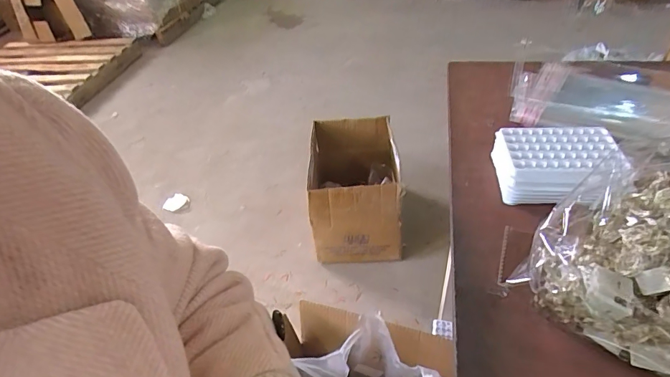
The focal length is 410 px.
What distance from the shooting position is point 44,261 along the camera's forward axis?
203 millimetres

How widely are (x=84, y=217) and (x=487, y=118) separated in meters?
0.56

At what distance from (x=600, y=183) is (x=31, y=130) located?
1.623 ft

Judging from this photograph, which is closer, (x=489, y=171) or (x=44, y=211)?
(x=44, y=211)

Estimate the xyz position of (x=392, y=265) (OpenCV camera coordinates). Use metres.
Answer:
(0.186, 0.248, 1.308)

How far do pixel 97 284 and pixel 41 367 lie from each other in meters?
0.05

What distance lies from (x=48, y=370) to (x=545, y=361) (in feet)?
1.12

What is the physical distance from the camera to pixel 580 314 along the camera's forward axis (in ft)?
1.04

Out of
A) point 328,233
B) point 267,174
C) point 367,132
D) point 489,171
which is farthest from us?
point 267,174

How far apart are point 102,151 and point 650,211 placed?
0.40 meters

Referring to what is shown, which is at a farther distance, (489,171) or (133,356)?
(489,171)

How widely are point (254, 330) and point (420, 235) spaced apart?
3.630 feet

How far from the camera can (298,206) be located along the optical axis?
1495 mm

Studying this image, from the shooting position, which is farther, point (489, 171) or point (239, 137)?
point (239, 137)

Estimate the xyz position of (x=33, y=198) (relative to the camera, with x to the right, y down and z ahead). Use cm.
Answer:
(-15.0, 0.5, 20.2)

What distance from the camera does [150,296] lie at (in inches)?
8.97

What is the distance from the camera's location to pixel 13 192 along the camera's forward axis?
198mm

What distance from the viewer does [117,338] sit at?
211mm

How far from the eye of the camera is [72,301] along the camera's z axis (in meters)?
0.21

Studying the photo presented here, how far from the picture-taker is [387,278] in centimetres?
127.7

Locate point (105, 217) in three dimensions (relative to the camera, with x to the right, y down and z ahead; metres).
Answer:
(-0.124, 0.016, 0.218)

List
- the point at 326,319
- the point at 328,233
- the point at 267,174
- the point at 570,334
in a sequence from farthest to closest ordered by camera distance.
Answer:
1. the point at 267,174
2. the point at 328,233
3. the point at 326,319
4. the point at 570,334

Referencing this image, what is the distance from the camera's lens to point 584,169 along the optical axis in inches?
17.78
